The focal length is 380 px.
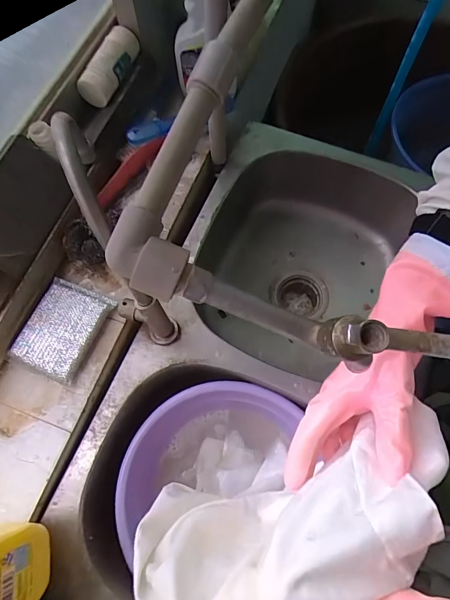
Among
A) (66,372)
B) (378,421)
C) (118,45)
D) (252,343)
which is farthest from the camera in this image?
(252,343)

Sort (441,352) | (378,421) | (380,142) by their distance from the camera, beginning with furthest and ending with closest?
(380,142), (378,421), (441,352)

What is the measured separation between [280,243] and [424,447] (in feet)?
1.631

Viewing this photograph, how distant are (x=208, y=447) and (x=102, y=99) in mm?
550

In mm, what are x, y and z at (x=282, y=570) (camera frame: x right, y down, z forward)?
(38, 178, 249)

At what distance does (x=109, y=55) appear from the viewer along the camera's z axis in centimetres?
53.9

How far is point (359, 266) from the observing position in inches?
28.94

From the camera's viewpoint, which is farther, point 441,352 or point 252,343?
point 252,343

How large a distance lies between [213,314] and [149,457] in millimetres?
257

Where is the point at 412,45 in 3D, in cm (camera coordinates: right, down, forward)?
(32.3, -43.9, 64.8)

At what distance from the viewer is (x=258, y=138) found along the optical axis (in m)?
0.662

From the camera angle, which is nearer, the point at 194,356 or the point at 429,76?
the point at 194,356

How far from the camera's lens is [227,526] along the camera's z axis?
1.258 ft

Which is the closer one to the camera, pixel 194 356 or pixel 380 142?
pixel 194 356

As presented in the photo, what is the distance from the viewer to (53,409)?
48.8cm

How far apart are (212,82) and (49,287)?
0.392 meters

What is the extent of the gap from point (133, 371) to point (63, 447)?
0.123 m

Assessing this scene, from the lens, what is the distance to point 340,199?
0.701 m

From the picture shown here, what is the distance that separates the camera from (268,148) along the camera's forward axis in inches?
25.95

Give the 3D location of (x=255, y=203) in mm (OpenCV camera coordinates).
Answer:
(58, -185, 721)

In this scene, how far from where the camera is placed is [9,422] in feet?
1.594

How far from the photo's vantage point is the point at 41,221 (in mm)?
517

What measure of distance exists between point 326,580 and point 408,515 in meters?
0.069
